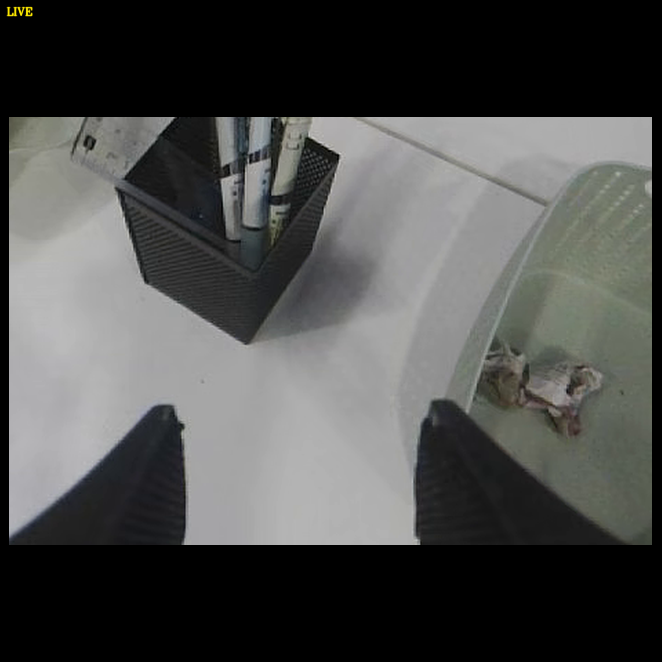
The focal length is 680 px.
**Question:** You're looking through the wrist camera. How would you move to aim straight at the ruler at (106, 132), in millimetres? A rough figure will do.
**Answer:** left 73, then up 14

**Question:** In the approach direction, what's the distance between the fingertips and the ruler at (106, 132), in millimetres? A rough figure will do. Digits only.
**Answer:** 174

